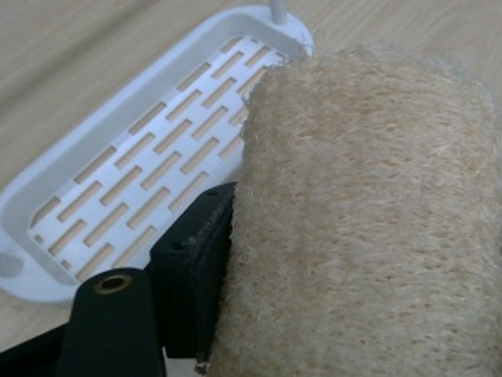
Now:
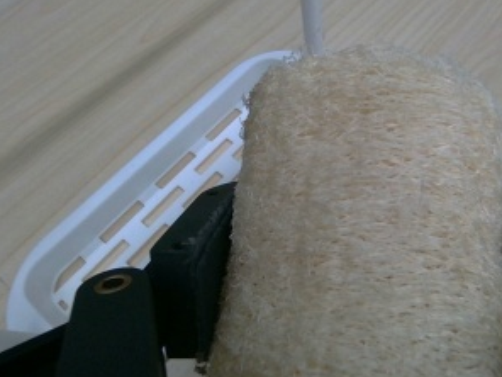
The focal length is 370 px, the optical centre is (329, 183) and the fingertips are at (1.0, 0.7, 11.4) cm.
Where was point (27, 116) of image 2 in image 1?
[5, 73]
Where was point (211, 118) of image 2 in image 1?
[182, 70]
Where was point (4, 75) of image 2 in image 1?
out of view
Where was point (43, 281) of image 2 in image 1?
[18, 218]
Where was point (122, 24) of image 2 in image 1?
out of view
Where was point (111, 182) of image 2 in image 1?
[83, 126]
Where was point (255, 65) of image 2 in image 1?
[223, 19]
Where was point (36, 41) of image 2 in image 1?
[13, 5]
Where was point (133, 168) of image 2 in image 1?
[104, 113]
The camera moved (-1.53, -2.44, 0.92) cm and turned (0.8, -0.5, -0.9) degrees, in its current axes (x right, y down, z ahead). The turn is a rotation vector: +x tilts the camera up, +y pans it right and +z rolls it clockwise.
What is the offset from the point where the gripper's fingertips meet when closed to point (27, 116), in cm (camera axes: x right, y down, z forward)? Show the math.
Same point in image 1: (5, 73)
Lens distortion: small
With the camera's turn undone = (5, 73) rotated by (-0.8, 0.5, 0.9) degrees = (14, 74)
Shift in y = 74 - 116 = -42 px
Pixels from centre = 74 - 183 = -109 px
Depth = (focal length · move down - pixels from centre · move ahead) / shift = (370 · (-2.44) - (-109) · 0.92) / (-42) = (-902.8 - (-100.28)) / (-42) = -802.52 / (-42) = 19.1 cm
Right of the camera ≈ -15.8 cm
Down from the camera ≈ -3.5 cm
From the fingertips = (right, down, depth) - fingertips = (-15.8, -3.5, 19.1) - (1.0, 0.7, 11.4) = (-16.8, -4.2, 7.7) cm
Between the fingers? no
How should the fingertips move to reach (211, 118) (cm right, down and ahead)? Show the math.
Same point in image 1: (182, 70)
Lens distortion: small
With the camera's turn undone = (182, 70) rotated by (-0.8, 0.5, 0.9) degrees = (188, 74)
Shift in y = 74 - 118 = -44 px
Pixels from centre = 74 - 183 = -109 px
Depth = (focal length · move down - pixels from centre · move ahead) / shift = (370 · (-2.44) - (-109) · 0.92) / (-44) = (-902.8 - (-100.28)) / (-44) = -802.52 / (-44) = 18.2 cm
Right of the camera = (x - centre x) · depth / focal length = (211 - 329) · 18.2 / 370 = -5.8 cm
Down from the camera = (y - centre y) · depth / focal length = (118 - 183) · 18.2 / 370 = -3.2 cm
From the fingertips = (right, down, depth) - fingertips = (-5.8, -3.2, 18.2) - (1.0, 0.7, 11.4) = (-6.8, -3.9, 6.8) cm
Between the fingers? no
